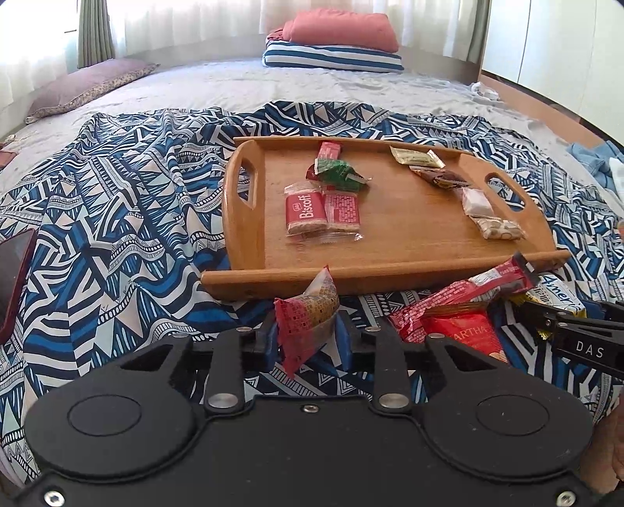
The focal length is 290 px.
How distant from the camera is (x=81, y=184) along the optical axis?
12.49 inches

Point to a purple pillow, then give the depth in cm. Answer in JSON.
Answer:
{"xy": [90, 86], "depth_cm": 83.7}

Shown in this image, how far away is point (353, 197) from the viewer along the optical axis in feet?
0.944

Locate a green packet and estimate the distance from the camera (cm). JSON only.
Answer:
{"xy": [339, 174], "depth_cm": 29.1}

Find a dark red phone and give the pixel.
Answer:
(12, 281)

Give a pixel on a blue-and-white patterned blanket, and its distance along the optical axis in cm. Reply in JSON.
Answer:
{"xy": [117, 218], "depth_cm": 24.1}

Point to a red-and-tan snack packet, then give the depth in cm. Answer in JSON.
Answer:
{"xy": [308, 312], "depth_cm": 13.8}

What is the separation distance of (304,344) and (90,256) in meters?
0.212

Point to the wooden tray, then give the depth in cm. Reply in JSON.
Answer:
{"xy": [410, 269], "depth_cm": 20.3}

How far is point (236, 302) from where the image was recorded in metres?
0.200

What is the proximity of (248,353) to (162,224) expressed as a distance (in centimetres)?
21.6

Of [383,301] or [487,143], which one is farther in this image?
[487,143]

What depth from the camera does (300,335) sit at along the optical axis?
137 mm

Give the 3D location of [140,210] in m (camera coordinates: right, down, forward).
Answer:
(-0.183, -0.039, 0.274)

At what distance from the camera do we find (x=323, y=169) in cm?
29.4

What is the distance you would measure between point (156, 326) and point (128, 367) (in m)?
0.104

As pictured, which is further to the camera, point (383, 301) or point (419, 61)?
point (419, 61)

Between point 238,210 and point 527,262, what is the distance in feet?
0.840

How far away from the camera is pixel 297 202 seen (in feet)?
0.889

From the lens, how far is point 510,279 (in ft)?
0.631

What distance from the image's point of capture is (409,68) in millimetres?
1414

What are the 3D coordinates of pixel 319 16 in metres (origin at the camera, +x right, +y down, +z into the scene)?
(0.042, -1.070, 1.046)

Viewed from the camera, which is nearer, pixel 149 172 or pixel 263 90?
pixel 149 172
